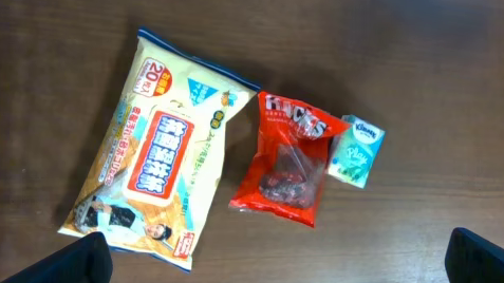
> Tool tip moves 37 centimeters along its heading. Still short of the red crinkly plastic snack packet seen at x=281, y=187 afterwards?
No.
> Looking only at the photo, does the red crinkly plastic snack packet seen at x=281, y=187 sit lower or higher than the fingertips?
Higher.
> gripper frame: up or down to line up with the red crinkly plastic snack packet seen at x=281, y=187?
Down.
